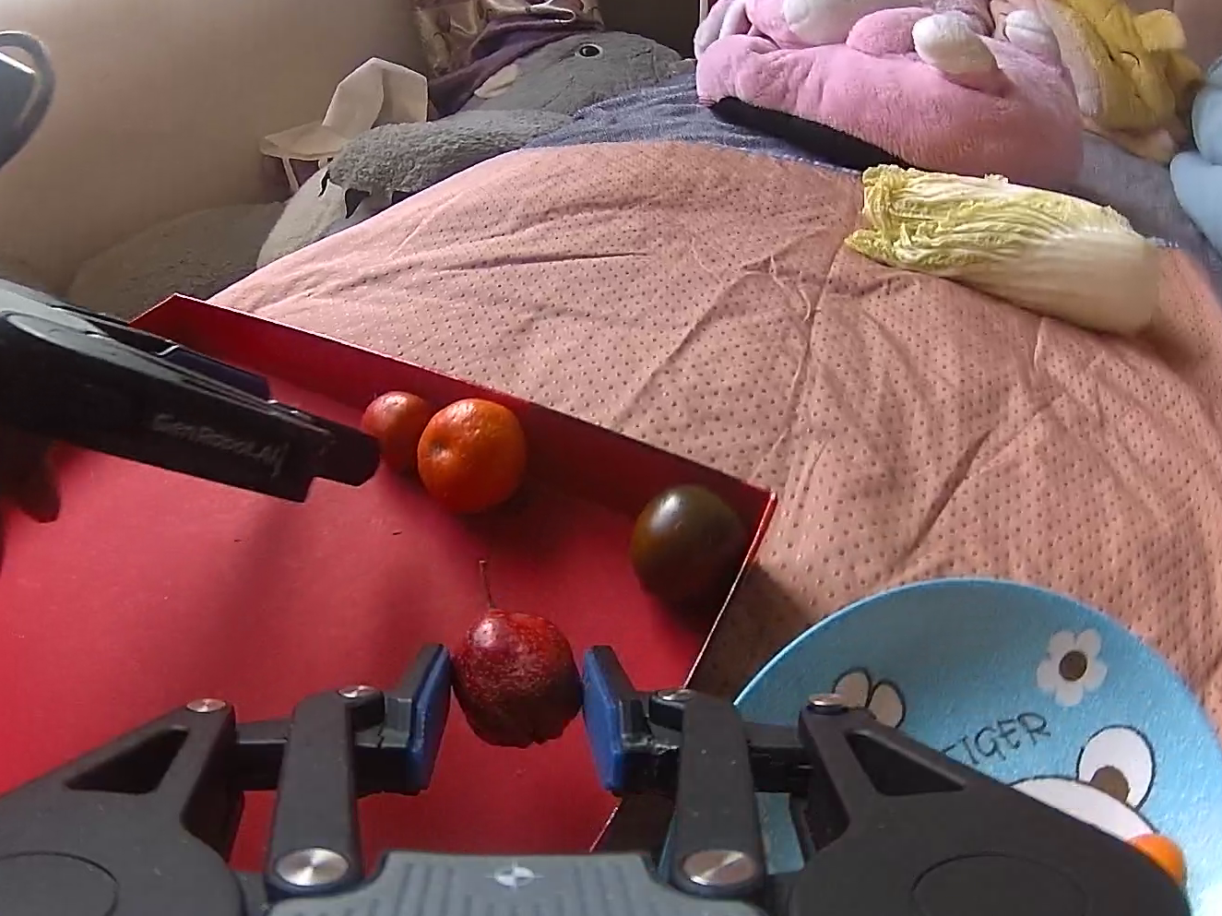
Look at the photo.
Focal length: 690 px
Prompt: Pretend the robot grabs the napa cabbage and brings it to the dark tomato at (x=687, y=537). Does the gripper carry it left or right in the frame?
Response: left

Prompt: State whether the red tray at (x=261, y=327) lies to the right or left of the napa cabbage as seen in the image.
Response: left

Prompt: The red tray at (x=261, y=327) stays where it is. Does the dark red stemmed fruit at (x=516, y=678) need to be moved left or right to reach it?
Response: left

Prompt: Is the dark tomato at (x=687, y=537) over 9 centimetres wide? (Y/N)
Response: N

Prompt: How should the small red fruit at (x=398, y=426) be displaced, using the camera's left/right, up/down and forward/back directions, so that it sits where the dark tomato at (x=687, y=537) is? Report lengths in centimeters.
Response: right 9.8 / down 4.0 / back 5.5

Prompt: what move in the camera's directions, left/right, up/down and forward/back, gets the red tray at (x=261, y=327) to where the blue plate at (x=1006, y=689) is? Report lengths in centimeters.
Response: right 29.0 / down 14.9 / back 14.3

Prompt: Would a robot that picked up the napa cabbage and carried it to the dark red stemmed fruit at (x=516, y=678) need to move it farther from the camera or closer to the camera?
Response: closer

